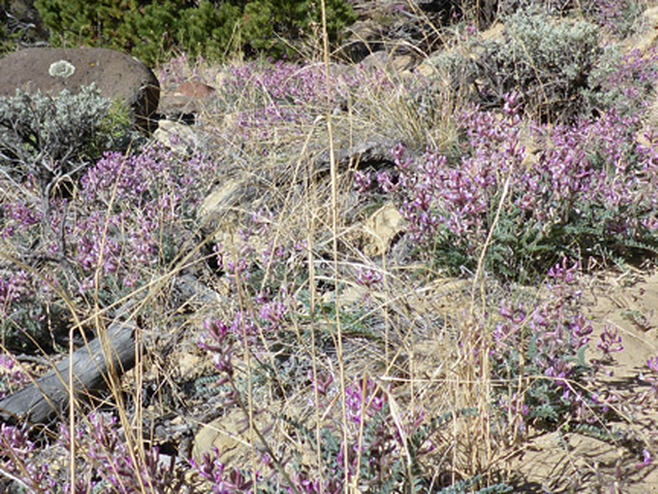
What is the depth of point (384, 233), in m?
3.648
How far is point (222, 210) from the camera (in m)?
4.076
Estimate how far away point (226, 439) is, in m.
2.660
